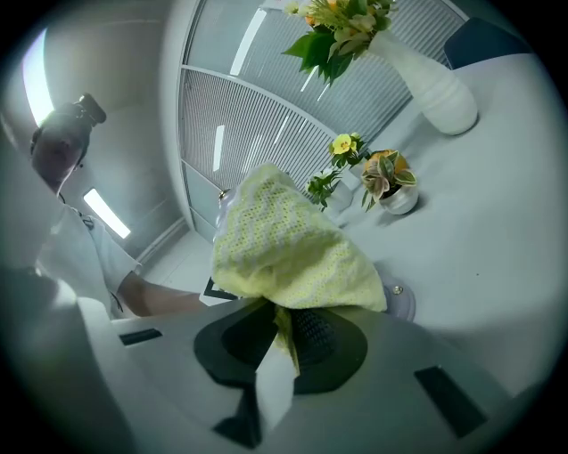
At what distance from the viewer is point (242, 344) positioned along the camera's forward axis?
0.06 metres

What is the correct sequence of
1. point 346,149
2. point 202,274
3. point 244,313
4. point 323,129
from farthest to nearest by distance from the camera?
point 202,274 → point 323,129 → point 346,149 → point 244,313

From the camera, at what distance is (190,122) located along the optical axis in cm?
99.7

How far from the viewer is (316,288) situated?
8.1 cm

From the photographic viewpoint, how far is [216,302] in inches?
5.14

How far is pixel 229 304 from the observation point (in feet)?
0.25

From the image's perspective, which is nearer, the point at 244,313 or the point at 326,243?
the point at 244,313

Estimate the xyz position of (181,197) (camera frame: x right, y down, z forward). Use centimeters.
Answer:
(-191.3, -55.6, 212.5)

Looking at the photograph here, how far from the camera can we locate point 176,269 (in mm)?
2522

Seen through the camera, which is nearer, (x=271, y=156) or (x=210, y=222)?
(x=271, y=156)

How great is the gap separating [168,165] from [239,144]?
1.67 meters

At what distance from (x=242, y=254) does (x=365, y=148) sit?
41.4cm

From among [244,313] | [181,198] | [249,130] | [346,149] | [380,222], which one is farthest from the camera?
[181,198]

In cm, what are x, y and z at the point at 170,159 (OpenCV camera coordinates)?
(-170.4, -101.4, 154.0)

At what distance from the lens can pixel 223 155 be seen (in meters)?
1.12

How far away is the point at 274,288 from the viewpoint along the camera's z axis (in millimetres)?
90

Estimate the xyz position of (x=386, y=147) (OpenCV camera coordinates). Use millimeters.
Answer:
(364, -282, 368)

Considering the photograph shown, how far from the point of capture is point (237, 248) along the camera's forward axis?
0.265ft

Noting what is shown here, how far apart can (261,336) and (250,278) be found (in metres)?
0.05

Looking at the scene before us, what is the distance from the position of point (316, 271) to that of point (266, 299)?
4.2cm

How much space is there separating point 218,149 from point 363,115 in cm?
118.0

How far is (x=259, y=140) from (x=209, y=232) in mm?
2356

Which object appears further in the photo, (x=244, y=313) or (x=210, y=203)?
(x=210, y=203)
